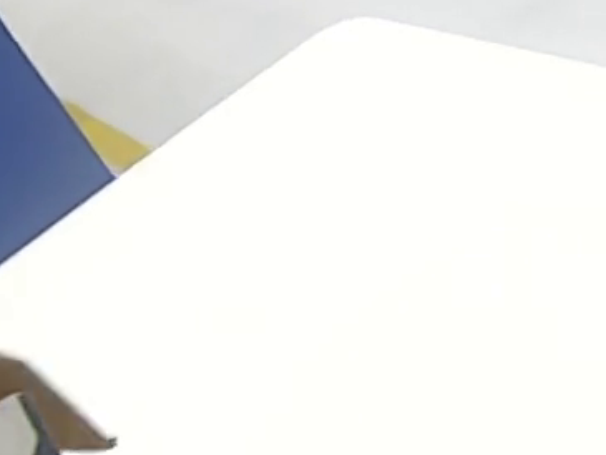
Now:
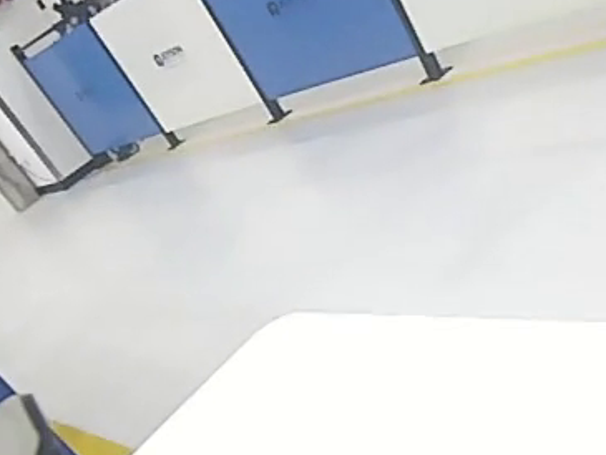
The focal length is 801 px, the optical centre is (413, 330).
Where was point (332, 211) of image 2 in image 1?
out of view
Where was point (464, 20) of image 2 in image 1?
out of view
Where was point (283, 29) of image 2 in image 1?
out of view
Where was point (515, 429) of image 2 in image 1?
out of view
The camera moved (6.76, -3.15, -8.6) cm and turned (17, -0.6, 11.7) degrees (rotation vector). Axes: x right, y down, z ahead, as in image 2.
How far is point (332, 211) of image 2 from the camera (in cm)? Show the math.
Same point in image 1: out of view, so can't triangulate
Depth ≈ 321.4 cm
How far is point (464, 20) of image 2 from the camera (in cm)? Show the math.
Same point in image 1: out of view, so can't triangulate
Depth ≈ 385.5 cm
